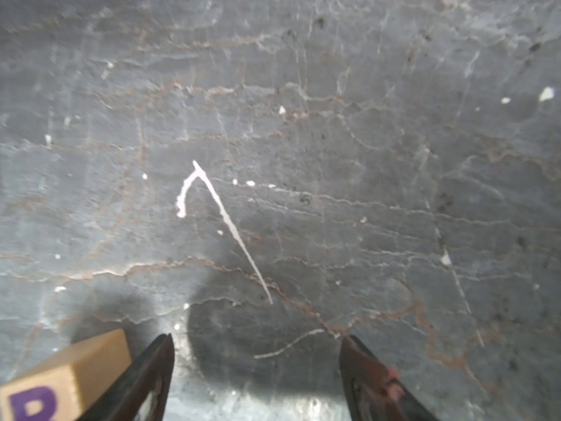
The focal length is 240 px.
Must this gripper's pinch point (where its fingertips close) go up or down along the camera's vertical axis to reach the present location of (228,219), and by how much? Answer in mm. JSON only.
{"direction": "up", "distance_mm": 47}

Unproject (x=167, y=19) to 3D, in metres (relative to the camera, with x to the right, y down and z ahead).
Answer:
(-0.056, -0.087, 0.110)

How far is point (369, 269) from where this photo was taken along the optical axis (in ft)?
0.351

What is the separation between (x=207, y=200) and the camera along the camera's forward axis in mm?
107

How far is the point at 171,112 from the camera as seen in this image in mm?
108

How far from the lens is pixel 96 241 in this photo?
10.5cm

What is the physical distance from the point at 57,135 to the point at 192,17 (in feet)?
0.281

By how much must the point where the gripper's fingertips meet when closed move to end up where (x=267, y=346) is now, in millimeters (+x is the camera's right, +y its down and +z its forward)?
(2, 6, 10)

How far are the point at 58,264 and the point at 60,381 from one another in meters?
0.051

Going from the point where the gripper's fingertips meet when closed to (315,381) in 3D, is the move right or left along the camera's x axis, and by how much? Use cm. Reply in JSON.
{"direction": "right", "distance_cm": 2.3}

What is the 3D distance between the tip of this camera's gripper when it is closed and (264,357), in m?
0.014

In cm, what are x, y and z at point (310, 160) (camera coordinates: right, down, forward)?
(1.3, -2.1, 10.9)

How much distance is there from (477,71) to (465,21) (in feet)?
0.071

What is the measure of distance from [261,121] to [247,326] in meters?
0.087

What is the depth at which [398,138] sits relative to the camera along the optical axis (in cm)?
11.0

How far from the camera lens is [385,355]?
10.6 centimetres

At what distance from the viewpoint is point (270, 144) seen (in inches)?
4.27

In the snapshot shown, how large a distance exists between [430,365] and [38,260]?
0.185 meters

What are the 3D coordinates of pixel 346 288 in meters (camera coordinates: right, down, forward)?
(0.028, 0.032, 0.106)

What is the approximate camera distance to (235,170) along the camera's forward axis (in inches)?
4.24

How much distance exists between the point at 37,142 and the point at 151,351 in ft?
0.369

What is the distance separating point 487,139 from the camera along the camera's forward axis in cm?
11.0
